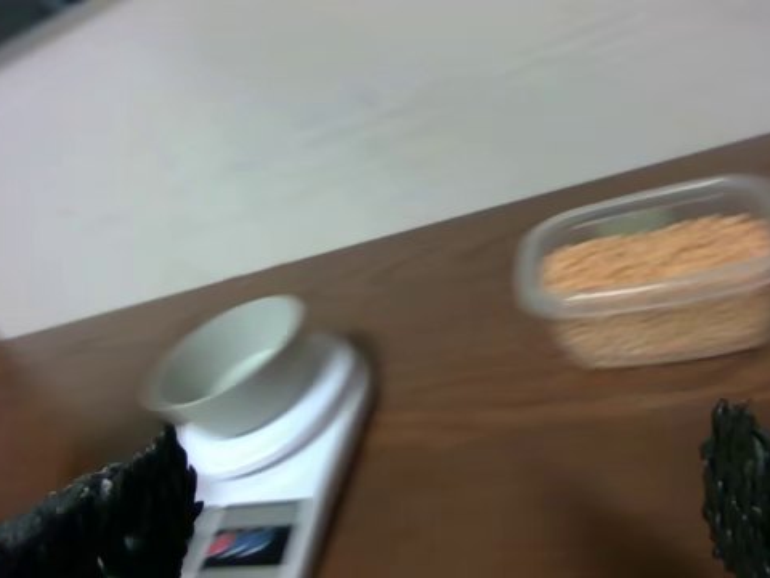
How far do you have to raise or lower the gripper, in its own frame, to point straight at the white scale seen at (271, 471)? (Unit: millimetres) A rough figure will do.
Go 180 mm down.
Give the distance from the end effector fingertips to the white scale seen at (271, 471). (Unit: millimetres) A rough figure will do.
That's about 282 mm.
